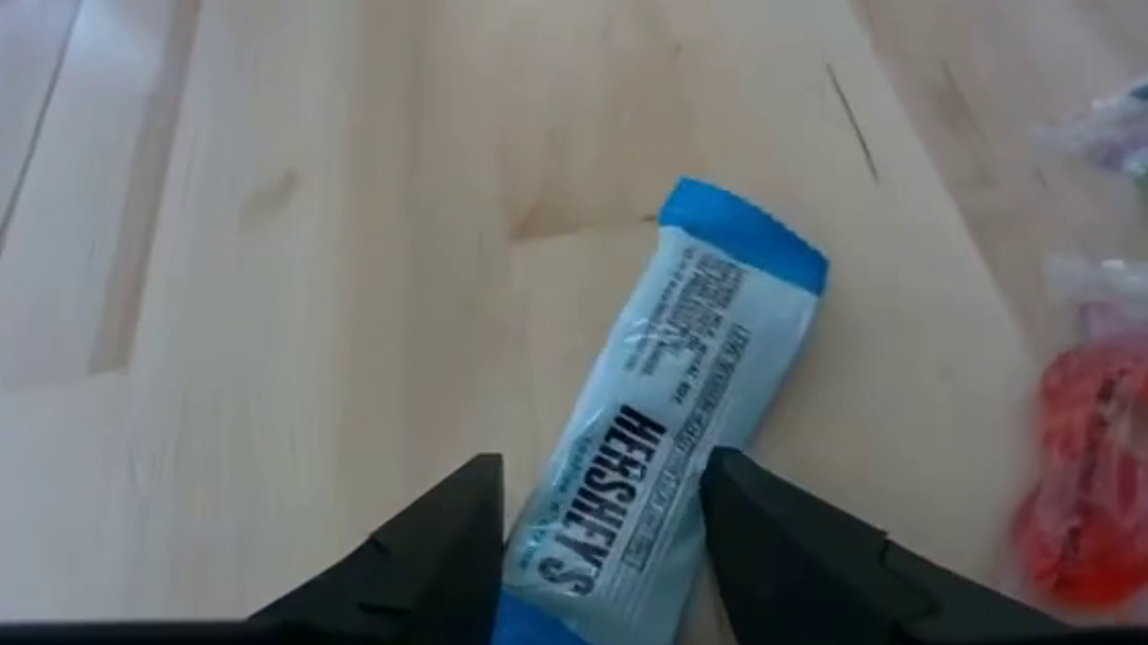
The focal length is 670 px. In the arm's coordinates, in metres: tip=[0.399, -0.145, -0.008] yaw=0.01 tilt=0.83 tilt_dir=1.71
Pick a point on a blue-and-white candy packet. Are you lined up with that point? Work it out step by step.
Blue-and-white candy packet: at (676, 437)
Where the gripper would land if lowered straight down: (609, 483)
Gap right in the picture ≈ 0.010 m
Gap up in the picture ≈ 0.004 m
Picture right, in the arm's axes = (cos(yaw), sin(yaw)) = (cos(0.01), sin(0.01)) = (1.000, 0.010)
Picture up, in the arm's axes = (-sin(yaw), cos(yaw)) = (-0.010, 1.000)
Move = gap right × picture right + gap up × picture up = 0.010 × (1.000, 0.010) + 0.004 × (-0.010, 1.000) = (0.010, 0.004) m
Target = tip + move = (0.399, -0.145) + (0.010, 0.004) = (0.409, -0.141) m
Distance to move = √(0.010² + 0.004²) = 0.011 m
Lined up (within 0.02 m)? 0.011 < 0.02, so yes
